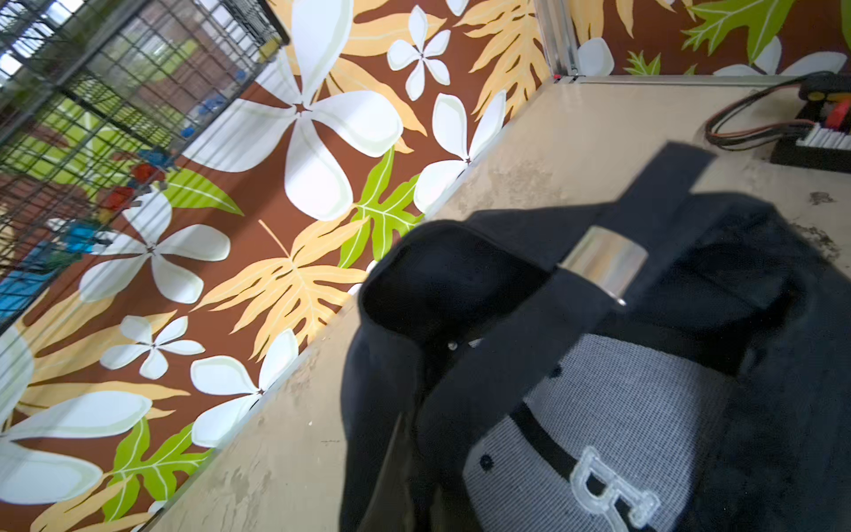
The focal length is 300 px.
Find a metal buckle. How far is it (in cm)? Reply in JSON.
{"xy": [607, 259], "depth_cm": 8.2}
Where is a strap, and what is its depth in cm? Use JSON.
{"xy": [660, 189], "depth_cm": 8.8}
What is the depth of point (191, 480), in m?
0.460
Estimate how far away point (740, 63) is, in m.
0.356
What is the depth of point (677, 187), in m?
0.087
